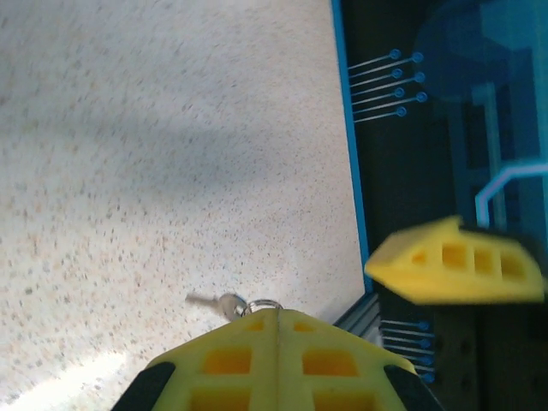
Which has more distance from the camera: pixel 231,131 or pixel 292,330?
pixel 231,131

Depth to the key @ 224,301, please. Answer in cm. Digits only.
34.8

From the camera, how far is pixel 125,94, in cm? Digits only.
27.3

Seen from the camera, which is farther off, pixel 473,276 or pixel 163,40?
pixel 163,40

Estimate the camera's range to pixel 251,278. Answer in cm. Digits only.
38.6

